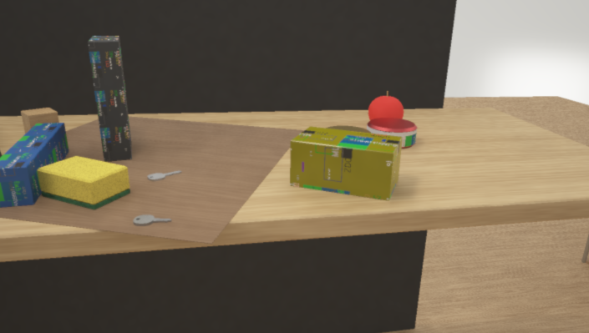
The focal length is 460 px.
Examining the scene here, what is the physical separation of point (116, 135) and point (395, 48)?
0.840m

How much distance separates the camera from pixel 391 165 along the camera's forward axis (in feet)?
1.766

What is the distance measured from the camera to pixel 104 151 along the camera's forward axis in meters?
0.666

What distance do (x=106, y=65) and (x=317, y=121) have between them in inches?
16.45

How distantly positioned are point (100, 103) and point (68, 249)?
0.785 ft

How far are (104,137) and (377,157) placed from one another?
38.6 cm

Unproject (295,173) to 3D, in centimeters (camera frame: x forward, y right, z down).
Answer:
(58.7, 0.2, 0.9)

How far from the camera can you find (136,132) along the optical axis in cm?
81.9

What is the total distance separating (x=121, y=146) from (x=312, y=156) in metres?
0.290

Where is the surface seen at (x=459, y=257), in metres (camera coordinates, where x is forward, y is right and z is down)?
(2.062, 0.756, 0.418)

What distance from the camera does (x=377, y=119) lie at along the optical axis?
31.27 inches

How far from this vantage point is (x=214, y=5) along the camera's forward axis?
44.95 inches

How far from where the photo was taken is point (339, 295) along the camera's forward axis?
4.930 feet

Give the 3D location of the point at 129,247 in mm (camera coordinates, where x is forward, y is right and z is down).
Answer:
(491, -174, 86)

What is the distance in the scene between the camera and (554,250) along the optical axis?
6.964ft

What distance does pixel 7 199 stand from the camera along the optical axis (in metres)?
0.524

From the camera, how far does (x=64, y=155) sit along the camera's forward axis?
0.683 meters
